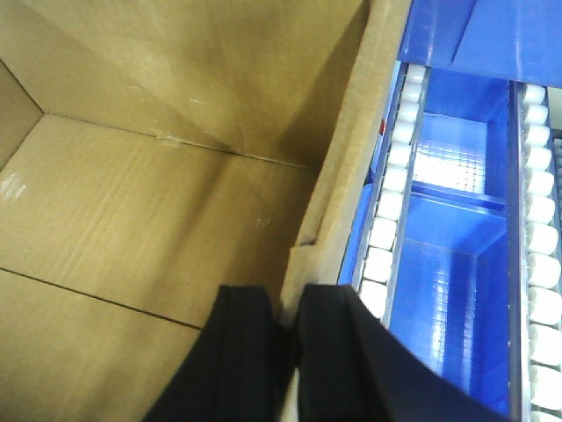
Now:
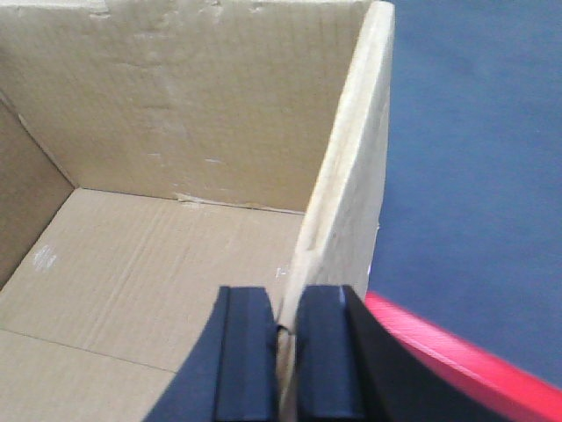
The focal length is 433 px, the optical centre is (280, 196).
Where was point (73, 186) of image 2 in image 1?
[42, 112]
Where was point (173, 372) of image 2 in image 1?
[148, 311]
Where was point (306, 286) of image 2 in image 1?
moved
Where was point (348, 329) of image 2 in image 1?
on the gripper
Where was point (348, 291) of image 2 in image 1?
on the gripper
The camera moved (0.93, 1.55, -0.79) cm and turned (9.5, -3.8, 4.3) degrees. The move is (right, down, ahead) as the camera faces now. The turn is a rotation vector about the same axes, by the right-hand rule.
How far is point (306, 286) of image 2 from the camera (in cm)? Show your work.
Match in image 1: it moved, so can't triangulate
Depth ≈ 11.2 cm
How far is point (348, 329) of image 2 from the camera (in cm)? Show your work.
Match in image 1: it moves with the camera, so can't triangulate
Depth ≈ 9.5 cm
